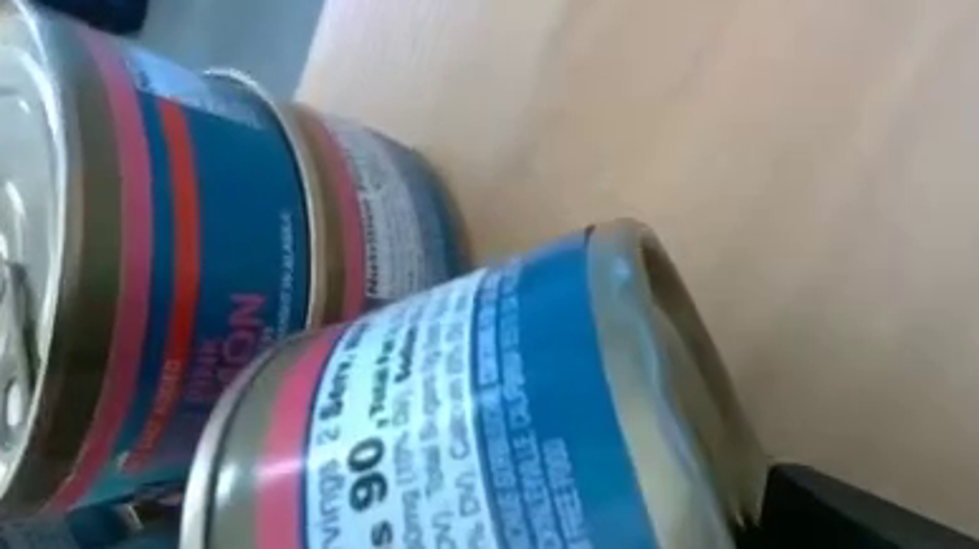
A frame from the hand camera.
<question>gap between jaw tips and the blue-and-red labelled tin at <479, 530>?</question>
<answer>approximately 4.6 cm</answer>
